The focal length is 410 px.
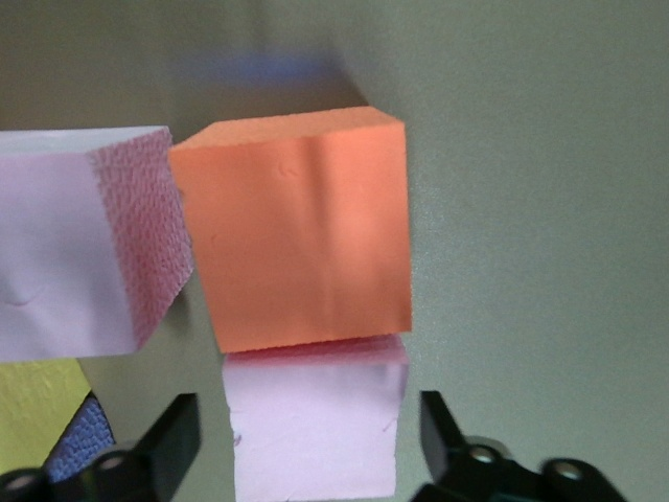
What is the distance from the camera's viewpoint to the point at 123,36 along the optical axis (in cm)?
14.1

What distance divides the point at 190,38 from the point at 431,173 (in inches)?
4.08

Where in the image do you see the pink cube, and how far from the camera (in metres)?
(314, 429), 0.131 metres

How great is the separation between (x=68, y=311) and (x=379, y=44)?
13.4 centimetres

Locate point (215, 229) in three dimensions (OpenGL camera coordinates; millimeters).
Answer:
(-32, 6, -106)

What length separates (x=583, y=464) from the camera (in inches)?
3.85

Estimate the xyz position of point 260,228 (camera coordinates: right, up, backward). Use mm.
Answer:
(-20, 6, -107)

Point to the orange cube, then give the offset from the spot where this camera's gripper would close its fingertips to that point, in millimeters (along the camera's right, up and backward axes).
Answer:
[298, 235], offset (0, 64, 55)

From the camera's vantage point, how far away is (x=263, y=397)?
0.124 meters

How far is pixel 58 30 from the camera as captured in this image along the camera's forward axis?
5.48 inches

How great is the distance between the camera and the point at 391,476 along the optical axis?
0.143 m

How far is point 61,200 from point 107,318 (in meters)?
0.034

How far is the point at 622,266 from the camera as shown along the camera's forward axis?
190mm

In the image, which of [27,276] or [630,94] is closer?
[27,276]

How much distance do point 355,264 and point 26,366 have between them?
0.457ft

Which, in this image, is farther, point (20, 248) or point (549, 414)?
point (549, 414)

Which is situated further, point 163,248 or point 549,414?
point 549,414

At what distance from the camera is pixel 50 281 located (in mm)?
106

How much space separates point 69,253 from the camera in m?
0.104
